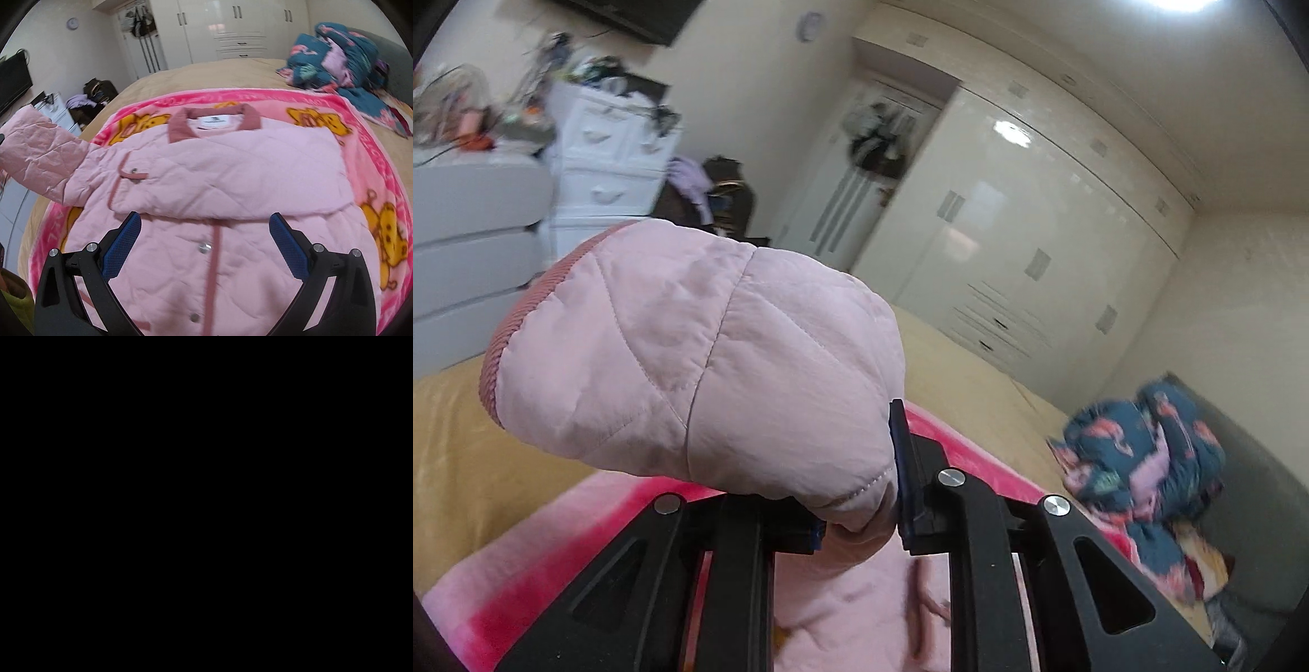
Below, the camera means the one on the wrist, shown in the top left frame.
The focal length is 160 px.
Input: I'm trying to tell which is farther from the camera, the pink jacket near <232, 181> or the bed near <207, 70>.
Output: the bed
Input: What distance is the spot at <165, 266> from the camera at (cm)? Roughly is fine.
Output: about 18 centimeters
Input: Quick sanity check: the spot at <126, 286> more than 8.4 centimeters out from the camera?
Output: yes
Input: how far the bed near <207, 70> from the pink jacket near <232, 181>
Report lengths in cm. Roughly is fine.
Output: about 110 centimeters
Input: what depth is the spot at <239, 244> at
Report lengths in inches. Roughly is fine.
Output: about 8 inches
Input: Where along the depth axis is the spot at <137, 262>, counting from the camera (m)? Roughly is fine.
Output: about 0.18 meters
